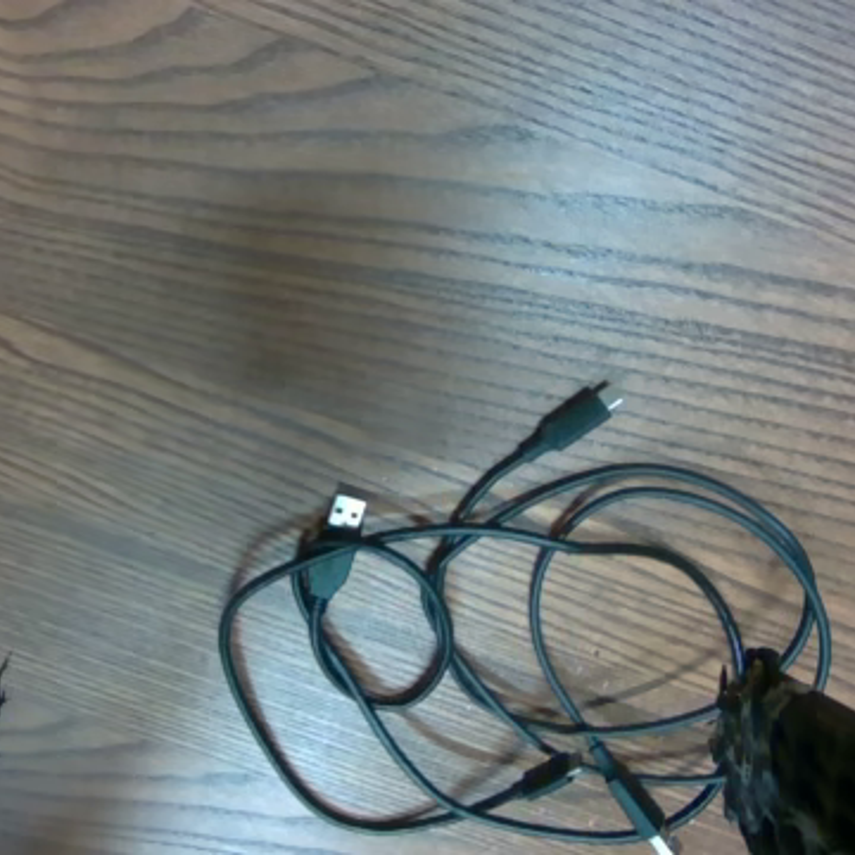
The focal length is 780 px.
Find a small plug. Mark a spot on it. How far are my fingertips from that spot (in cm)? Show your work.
Where the fingertips would meet: pixel (355, 702), depth ≈ 9.5 cm
Small plug: pixel (326, 573), depth ≈ 29.7 cm
Forward = object depth - fingertip depth = 29.7 - 9.5 = 20.2 cm
Right of the fingertips ≈ -1.3 cm
Down from the fingertips ≈ 2.2 cm
Distance = √(forward² + right² + down²) = √(20.2² + (-1.3)² + 2.2²) = 20.4 cm
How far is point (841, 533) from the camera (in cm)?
29.0
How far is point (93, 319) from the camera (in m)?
0.282
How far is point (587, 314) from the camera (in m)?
0.273
